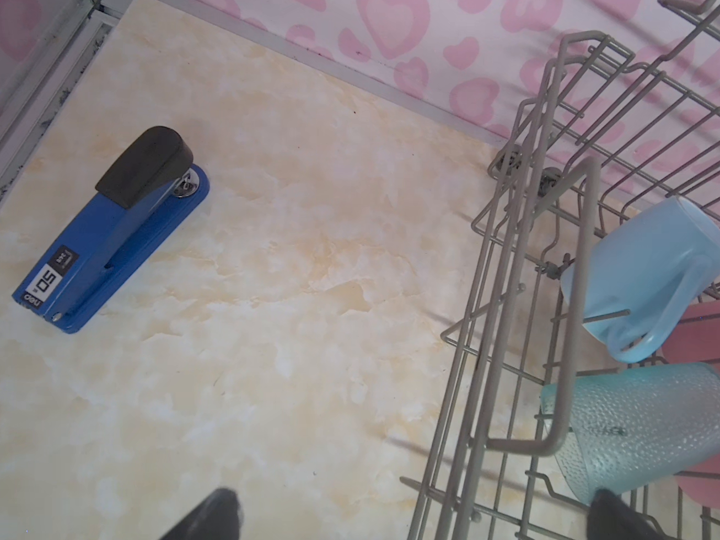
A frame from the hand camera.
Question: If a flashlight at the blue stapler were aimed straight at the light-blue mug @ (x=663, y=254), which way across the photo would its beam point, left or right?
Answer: Right

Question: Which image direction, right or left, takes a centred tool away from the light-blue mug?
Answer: Left

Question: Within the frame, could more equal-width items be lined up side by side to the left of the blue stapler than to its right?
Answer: No

